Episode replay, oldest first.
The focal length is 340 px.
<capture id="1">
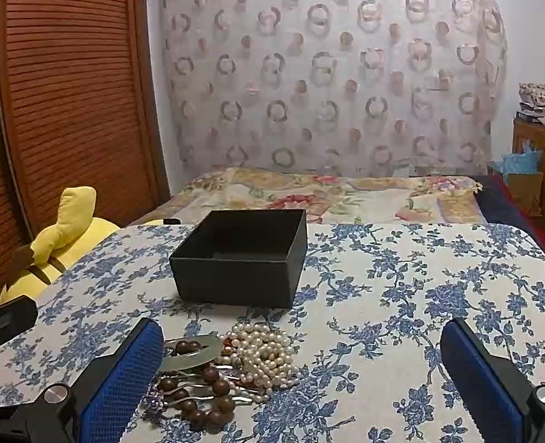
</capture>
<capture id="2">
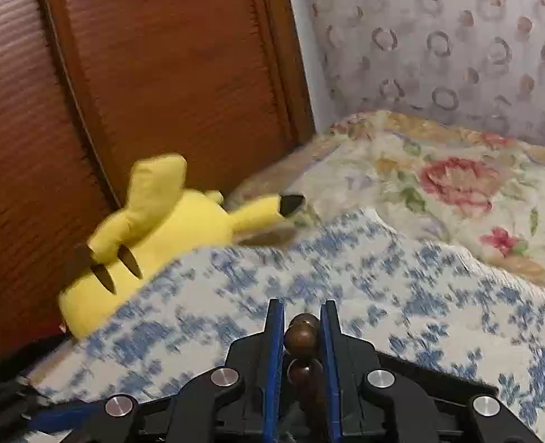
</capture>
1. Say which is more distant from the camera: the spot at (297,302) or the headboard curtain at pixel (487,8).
the headboard curtain at pixel (487,8)
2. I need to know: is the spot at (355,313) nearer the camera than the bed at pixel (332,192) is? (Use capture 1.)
yes
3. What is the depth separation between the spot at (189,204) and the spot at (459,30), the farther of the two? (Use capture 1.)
0.29 meters
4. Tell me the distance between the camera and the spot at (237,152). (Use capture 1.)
2.36 meters
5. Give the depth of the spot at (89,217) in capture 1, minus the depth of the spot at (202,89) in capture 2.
-0.19 meters
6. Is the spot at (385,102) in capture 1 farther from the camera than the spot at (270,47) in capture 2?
yes
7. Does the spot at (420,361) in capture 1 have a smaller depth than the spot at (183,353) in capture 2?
yes
